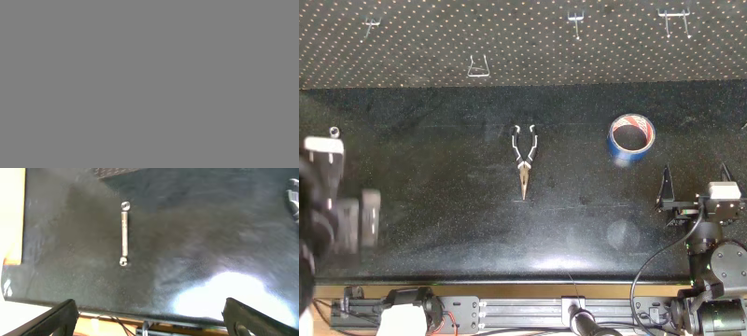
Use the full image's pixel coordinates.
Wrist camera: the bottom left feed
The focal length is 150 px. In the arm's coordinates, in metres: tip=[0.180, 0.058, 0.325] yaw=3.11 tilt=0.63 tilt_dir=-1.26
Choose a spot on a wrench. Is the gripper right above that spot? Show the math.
Wrench: pixel (124, 233)
Where the gripper would land: (183, 280)
Gap right in the picture: about -0.171 m
Gap up in the picture: about 0.134 m
Picture right, in the arm's axes = (cos(yaw), sin(yaw)) = (cos(3.11), sin(3.11)) = (-1.000, 0.032)
Picture up, in the arm's axes = (-sin(yaw), cos(yaw)) = (-0.032, -1.000)
Move = gap right * picture right + gap up * picture up = -0.171 * (-1.000, 0.032) + 0.134 * (-0.032, -1.000) = (0.167, -0.139) m
New position = tip + move = (0.180, 0.058) + (0.167, -0.139) = (0.347, -0.081) m
Length of the move = sqrt(0.167^2 + (-0.139)^2) = 0.217 m
Lined up (within 0.02 m)? 0.217 >= 0.02, so no
